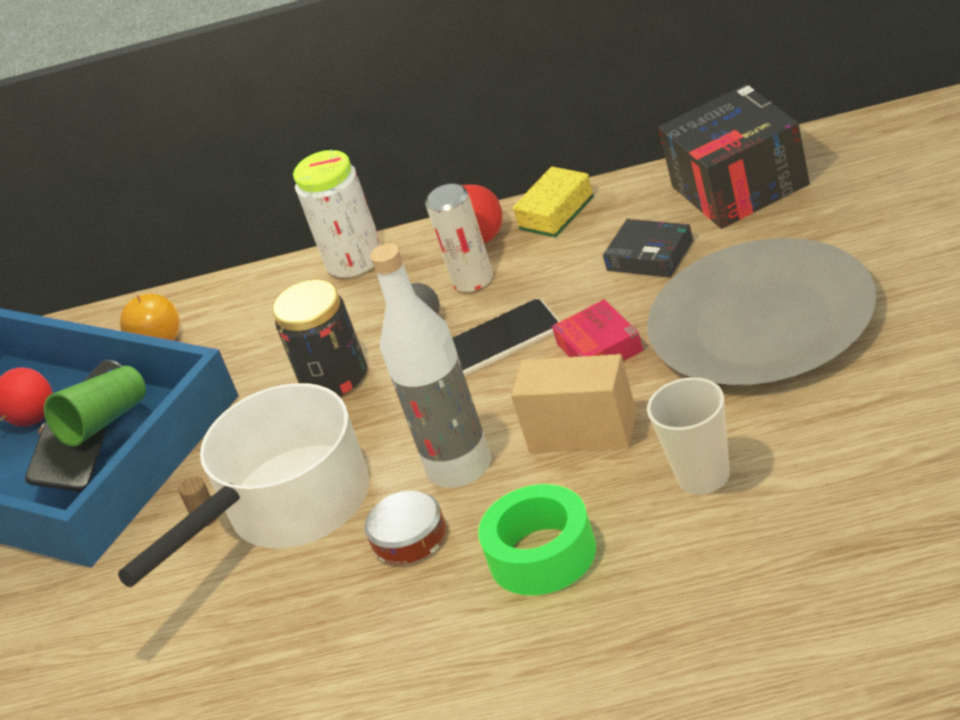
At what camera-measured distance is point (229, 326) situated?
2592 mm

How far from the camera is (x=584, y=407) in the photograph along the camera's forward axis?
2193 mm

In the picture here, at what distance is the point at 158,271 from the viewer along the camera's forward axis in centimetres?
300.2

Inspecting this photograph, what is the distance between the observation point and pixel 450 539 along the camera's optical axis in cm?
218.0

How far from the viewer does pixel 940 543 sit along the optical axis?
1.997 meters

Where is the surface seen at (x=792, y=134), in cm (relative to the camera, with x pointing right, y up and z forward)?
(37.9, 27.3, 245.8)

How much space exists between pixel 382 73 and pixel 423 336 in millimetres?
795

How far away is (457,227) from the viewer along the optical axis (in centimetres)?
245.0

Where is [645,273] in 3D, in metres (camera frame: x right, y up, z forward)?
(0.200, 0.105, 2.450)

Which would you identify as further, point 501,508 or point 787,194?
point 787,194

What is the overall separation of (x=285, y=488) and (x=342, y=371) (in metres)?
0.255

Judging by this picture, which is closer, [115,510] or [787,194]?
[115,510]

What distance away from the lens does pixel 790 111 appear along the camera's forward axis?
2906 mm

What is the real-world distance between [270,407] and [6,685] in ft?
1.391

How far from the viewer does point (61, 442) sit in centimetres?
238.9

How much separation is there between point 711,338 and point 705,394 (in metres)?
0.211

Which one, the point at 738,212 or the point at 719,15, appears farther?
the point at 719,15
